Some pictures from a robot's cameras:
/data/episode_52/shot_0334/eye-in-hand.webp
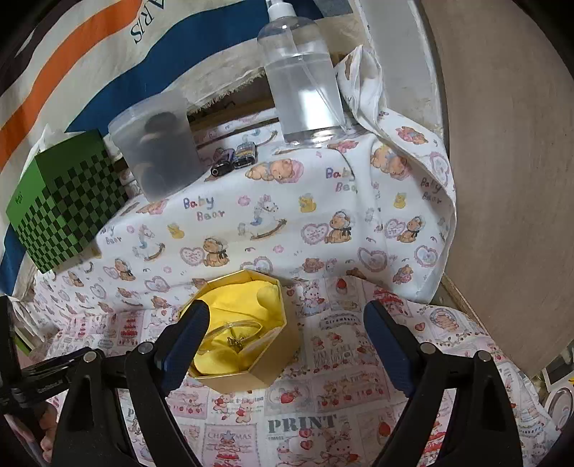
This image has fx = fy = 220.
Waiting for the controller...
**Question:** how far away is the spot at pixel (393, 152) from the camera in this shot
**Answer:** ~0.174 m.

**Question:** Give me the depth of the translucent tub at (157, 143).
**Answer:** ~0.172 m.

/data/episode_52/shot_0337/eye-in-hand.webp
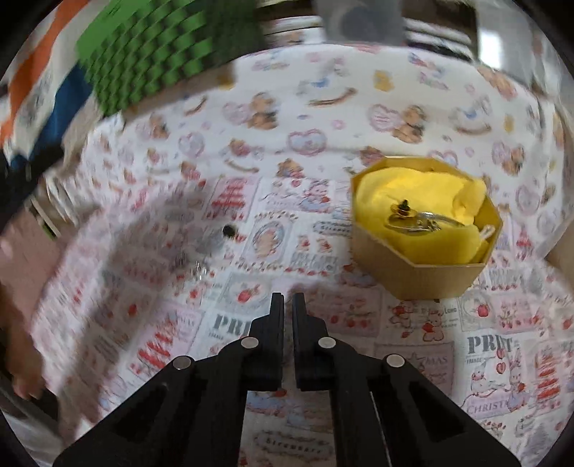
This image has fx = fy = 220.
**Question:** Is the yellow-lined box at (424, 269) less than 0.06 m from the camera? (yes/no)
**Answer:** No.

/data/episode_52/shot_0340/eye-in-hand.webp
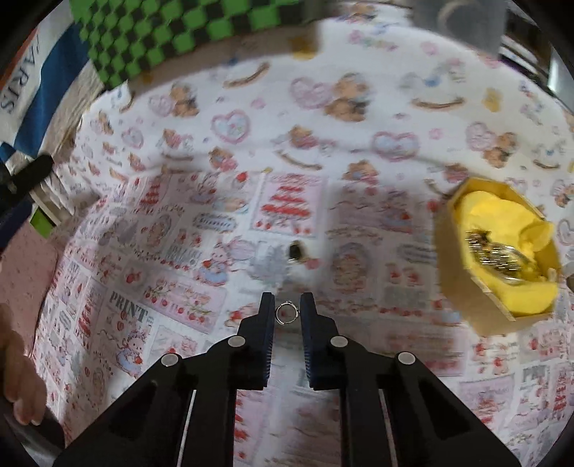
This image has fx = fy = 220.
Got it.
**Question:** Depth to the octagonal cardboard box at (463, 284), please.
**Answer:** ~0.101 m.

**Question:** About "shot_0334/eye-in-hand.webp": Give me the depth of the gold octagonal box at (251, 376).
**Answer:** ~0.142 m.

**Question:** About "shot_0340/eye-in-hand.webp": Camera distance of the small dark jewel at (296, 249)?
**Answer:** ~0.159 m.

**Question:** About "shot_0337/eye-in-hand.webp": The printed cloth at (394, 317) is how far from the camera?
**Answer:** ~0.125 m.

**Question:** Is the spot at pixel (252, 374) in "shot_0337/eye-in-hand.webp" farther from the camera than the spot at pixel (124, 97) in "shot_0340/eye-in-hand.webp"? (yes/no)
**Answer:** No.

